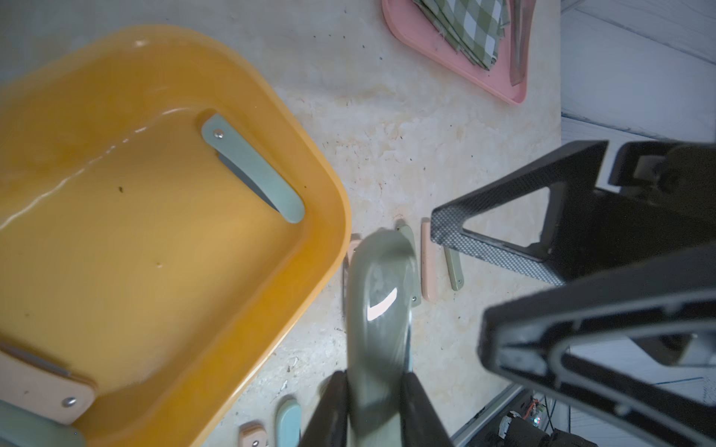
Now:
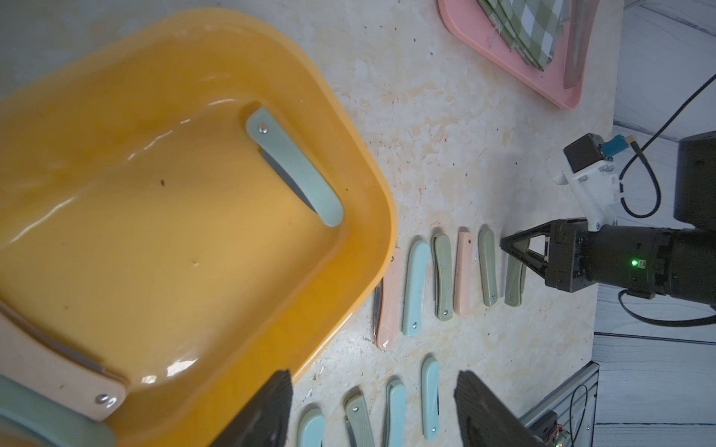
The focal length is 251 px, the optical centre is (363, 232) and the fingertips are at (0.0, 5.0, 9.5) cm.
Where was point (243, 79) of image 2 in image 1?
[194, 88]
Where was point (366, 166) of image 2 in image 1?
[316, 161]
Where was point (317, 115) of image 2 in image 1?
[267, 118]
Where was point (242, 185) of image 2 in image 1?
[202, 188]
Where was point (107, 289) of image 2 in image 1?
[68, 295]
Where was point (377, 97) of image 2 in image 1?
[331, 100]
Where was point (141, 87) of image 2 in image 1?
[89, 98]
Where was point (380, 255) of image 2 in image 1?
[338, 244]
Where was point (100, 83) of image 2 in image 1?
[47, 95]
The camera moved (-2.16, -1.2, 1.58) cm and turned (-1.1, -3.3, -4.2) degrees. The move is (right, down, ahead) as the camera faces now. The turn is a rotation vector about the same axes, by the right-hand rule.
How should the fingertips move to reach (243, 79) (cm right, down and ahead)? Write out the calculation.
In image 1: (194, 88)
Lens distortion: small
With the camera's turn undone = (194, 88) rotated by (1.1, 3.3, 4.2) degrees = (223, 75)
Parallax in x = 223 - 243 = -20 px
Pixels from centre = 223 - 363 = -140 px
Depth = (focal length * move right - pixels from centre * move ahead) / parallax = (251 * (-2.16) - (-140) * 1.58) / (-20) = (-542.16 - (-221.2)) / (-20) = -320.96 / (-20) = 16.0 cm
Right of the camera: about -7.8 cm
Down from the camera: about -9.1 cm
Offset = (right, down, depth) - fingertips = (-7.8, -9.1, 16.0) - (0.0, 5.0, 9.5) = (-7.8, -14.1, 6.5) cm
Would closing now pinch that exact spot? no
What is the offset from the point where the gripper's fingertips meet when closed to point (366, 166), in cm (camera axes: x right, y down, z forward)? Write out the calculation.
In image 1: (316, 161)
Lens distortion: small
With the camera's turn undone = (316, 161) rotated by (1.1, 3.3, 4.2) degrees = (336, 154)
Parallax in x = 336 - 366 = -30 px
Pixels from centre = 336 - 363 = -27 px
Depth = (focal length * move right - pixels from centre * move ahead) / parallax = (251 * (-2.16) - (-27) * 1.58) / (-30) = (-542.16 - (-42.66)) / (-30) = -499.5 / (-30) = 16.6 cm
Right of the camera: about 0.2 cm
Down from the camera: about -4.1 cm
Offset = (right, down, depth) - fingertips = (0.2, -4.1, 16.6) - (0.0, 5.0, 9.5) = (0.2, -9.1, 7.1) cm
Would closing now pinch that exact spot? no
